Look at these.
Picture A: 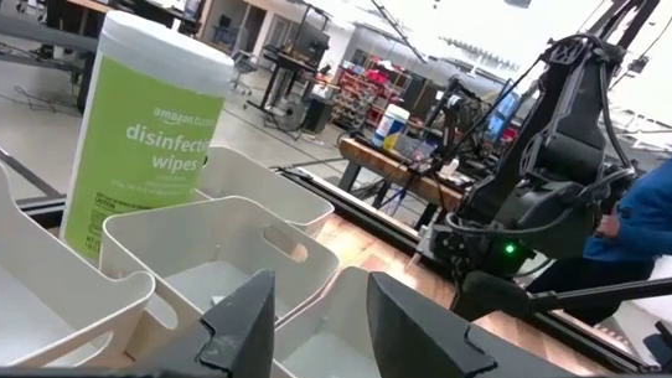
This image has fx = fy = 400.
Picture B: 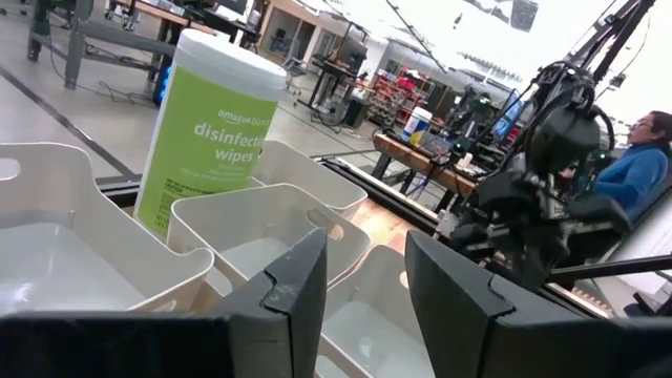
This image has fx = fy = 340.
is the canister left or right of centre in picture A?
left
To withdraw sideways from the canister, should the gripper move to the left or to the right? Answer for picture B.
right
